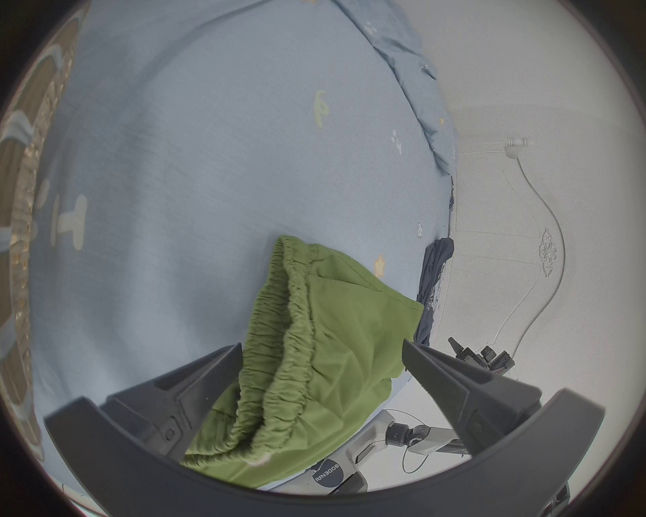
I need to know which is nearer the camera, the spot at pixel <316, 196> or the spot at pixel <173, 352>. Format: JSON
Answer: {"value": "spot at pixel <173, 352>"}
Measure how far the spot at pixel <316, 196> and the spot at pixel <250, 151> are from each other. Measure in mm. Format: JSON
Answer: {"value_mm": 71}
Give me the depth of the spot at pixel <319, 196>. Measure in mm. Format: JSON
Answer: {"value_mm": 163}
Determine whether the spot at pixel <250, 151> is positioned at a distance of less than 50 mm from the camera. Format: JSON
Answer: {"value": false}
